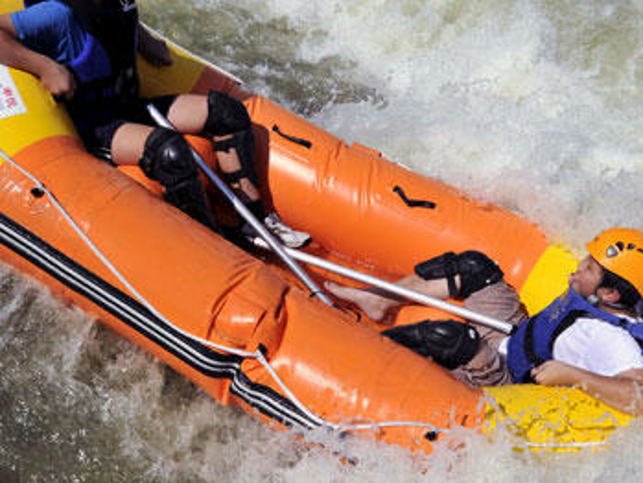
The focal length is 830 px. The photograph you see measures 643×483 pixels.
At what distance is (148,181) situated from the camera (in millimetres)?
3778

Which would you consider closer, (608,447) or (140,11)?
(608,447)

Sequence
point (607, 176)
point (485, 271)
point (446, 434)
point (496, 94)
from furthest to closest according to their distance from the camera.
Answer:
point (496, 94)
point (607, 176)
point (485, 271)
point (446, 434)

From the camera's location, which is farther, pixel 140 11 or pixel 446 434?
pixel 140 11

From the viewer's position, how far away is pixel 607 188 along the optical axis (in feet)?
13.9

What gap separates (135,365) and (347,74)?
3.22m

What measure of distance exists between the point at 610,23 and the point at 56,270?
4.53 metres

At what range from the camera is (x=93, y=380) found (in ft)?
12.1

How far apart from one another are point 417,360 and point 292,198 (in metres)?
1.22

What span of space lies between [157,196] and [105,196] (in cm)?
36

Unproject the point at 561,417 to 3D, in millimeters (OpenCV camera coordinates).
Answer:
(867, 637, 2967)

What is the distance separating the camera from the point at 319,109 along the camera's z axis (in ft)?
18.9

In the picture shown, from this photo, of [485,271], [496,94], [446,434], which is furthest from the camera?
[496,94]

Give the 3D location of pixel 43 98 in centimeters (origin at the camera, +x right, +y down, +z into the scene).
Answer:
(-122, -63, 371)

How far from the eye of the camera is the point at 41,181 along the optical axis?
3430 mm

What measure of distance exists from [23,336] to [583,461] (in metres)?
2.45

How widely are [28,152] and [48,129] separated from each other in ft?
0.52

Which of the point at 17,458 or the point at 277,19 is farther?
the point at 277,19

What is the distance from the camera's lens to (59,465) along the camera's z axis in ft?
11.2

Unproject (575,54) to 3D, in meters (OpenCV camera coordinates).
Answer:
(1.85, -1.36, 5.94)

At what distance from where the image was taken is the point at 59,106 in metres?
3.76

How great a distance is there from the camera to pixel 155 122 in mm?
3904

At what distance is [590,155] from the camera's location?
5.10m
